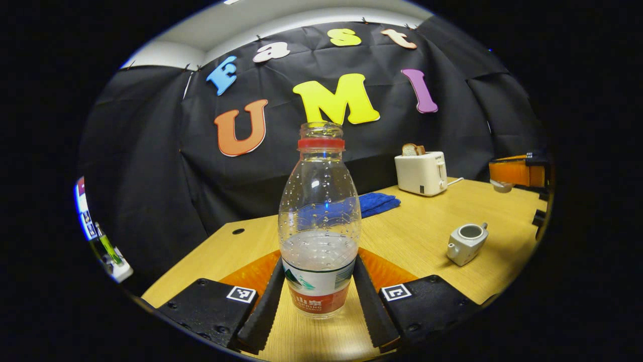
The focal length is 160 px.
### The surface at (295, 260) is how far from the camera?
Roughly 0.095m.

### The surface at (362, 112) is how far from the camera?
Roughly 0.586m.

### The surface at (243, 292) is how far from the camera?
Roughly 0.061m.

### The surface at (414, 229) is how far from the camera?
Roughly 0.305m.

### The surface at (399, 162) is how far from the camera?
Roughly 0.565m.

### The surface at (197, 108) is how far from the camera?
Roughly 0.558m.

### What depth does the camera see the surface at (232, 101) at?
About 0.588m.

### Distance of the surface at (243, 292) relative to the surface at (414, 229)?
0.359m or so.

